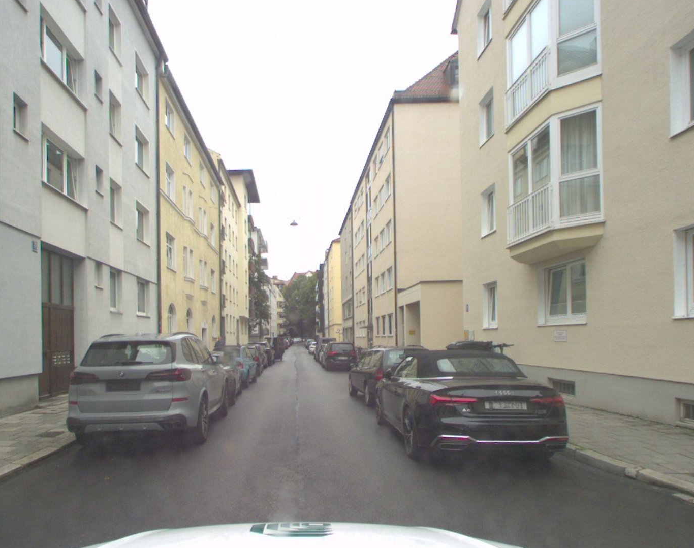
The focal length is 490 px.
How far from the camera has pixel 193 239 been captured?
2720cm

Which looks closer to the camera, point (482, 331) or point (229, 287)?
point (482, 331)

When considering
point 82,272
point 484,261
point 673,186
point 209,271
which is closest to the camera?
point 673,186

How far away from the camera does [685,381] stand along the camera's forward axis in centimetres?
803

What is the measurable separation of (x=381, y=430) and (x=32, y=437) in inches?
227

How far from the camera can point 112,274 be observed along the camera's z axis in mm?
15755

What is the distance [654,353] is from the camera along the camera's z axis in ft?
28.6

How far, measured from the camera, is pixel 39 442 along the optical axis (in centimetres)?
678

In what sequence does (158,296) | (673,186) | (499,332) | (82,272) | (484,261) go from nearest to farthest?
(673,186) → (82,272) → (499,332) → (484,261) → (158,296)

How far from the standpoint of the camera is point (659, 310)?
8623 mm

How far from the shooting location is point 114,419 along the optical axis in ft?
20.6

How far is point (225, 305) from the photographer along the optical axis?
39.7 m

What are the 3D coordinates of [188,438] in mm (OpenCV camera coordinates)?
(-2439, 2454, 7022)

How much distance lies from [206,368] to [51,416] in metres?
3.77

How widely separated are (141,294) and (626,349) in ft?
52.8

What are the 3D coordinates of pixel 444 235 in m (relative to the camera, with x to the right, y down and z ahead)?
(5.14, -1.97, 28.66)

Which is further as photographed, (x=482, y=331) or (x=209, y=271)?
(x=209, y=271)

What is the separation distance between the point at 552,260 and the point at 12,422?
11822mm

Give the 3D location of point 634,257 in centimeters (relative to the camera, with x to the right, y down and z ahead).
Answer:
(485, -22, 930)

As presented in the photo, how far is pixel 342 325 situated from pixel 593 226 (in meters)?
51.8

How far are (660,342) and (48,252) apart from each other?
1310 centimetres

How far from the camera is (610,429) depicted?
786 cm

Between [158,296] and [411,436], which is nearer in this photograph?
[411,436]
